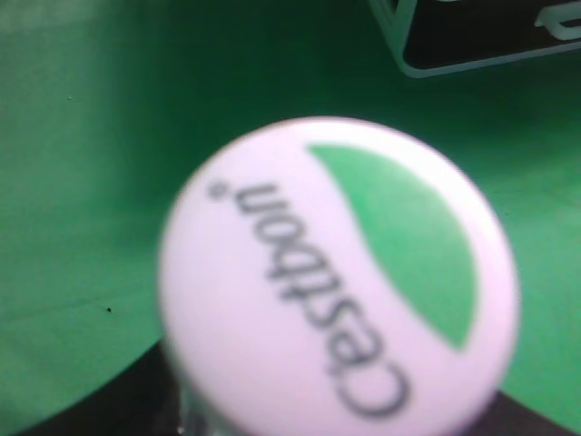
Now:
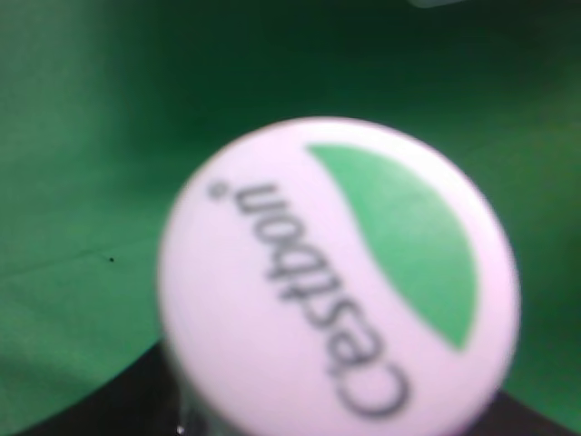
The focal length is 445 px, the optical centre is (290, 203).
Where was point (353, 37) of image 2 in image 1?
[348, 100]
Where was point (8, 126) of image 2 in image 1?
[15, 175]
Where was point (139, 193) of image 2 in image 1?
[139, 244]
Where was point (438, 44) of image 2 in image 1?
[428, 109]
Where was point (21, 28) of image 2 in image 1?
[34, 82]
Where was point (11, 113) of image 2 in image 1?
[19, 163]
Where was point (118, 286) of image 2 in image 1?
[113, 337]
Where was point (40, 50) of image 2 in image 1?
[51, 103]
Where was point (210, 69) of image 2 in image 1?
[212, 125]
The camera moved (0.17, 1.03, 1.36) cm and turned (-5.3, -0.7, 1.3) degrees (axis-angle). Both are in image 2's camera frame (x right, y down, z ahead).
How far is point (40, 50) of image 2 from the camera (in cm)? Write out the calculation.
Match in image 1: (51, 103)
Lens distortion: small
Corrected for the turn = (51, 103) rotated by (5.3, 0.7, -1.3) degrees = (49, 65)
Shift in y = 65 − 50 = 15 px
Pixels from centre = 65 − 203 = -138 px
Depth = (focal length × move down − pixels from centre × move ahead) / shift = (445 × 1.03 − (-138) × 1.36) / 15 = (458.35 − (-187.68)) / 15 = 646.03 / 15 = 43.1 cm
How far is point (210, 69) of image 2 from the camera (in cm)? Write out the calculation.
Match in image 1: (212, 125)
Lens distortion: small
Corrected for the turn = (212, 125) rotated by (5.3, 0.7, -1.3) degrees = (214, 84)
Shift in y = 84 − 69 = 15 px
Pixels from centre = 84 − 203 = -119 px
Depth = (focal length × move down − pixels from centre × move ahead) / shift = (445 × 1.03 − (-119) × 1.36) / 15 = (458.35 − (-161.84)) / 15 = 620.19 / 15 = 41.3 cm
